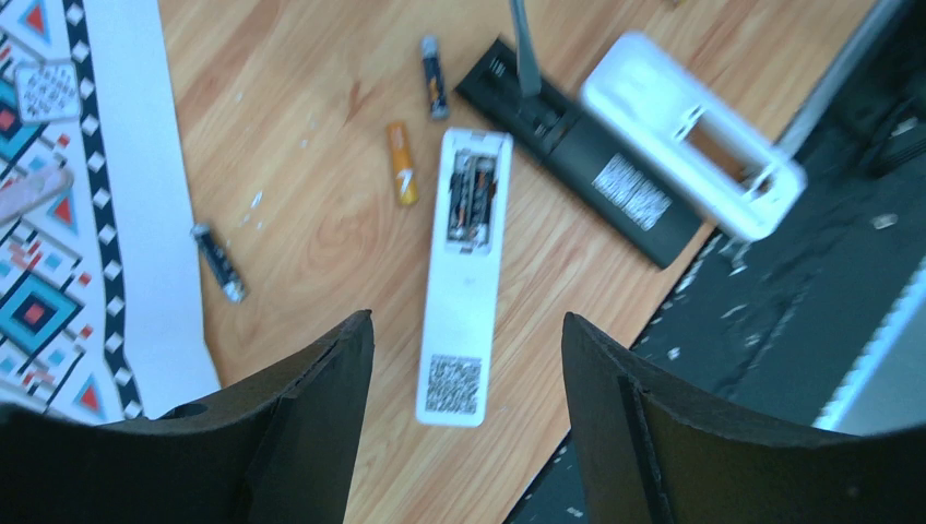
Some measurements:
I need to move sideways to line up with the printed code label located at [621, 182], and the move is 3.2 in to the right.
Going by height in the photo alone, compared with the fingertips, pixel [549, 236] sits higher.
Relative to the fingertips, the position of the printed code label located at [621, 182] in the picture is higher.
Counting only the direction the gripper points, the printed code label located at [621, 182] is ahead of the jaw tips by 4.4 in.
